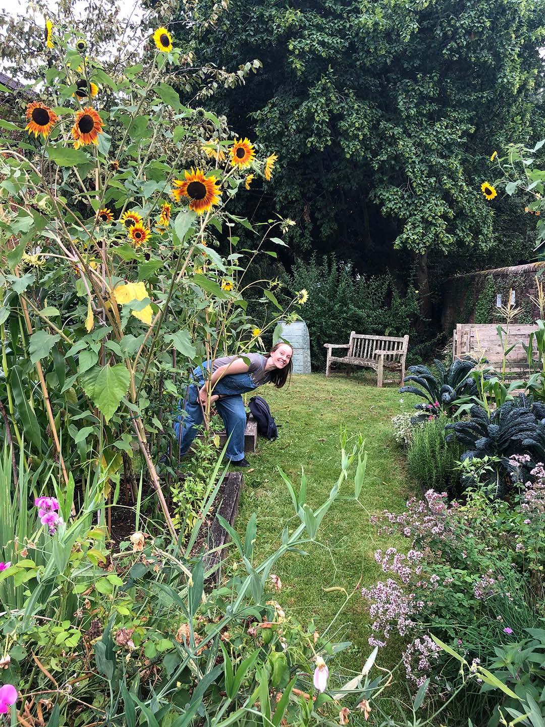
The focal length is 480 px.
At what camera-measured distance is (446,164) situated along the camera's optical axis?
1036cm

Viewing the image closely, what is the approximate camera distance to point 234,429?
3.37 m

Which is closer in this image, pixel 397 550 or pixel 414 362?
pixel 397 550

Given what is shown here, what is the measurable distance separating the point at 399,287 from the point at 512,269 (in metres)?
3.61

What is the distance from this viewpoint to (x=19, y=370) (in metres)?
1.49

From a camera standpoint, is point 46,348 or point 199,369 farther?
point 199,369

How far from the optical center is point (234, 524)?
255cm

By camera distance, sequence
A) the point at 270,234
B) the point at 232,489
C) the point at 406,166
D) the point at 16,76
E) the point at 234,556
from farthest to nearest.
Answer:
the point at 270,234
the point at 406,166
the point at 16,76
the point at 232,489
the point at 234,556

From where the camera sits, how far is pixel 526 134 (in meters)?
11.5

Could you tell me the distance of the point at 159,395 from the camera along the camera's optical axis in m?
2.05

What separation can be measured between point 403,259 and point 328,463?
419 inches

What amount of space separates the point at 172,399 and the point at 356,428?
328cm

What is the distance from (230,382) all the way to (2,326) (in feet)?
6.30

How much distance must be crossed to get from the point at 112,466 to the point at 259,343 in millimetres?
1187

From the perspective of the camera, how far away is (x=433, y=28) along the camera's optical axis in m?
10.6

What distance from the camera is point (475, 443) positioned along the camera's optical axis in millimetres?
2896

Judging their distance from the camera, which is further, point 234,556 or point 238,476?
point 238,476

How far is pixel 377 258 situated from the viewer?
13.6m

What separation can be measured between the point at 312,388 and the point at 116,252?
676 centimetres

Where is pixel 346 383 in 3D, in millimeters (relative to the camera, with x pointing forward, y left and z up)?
(8664, -1342, -371)

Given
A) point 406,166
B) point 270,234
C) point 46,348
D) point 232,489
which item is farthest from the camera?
point 270,234

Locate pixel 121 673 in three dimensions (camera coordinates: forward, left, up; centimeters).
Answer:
(83, 26, -54)

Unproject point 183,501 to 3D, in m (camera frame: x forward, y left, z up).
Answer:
(1.92, 0.36, -0.55)
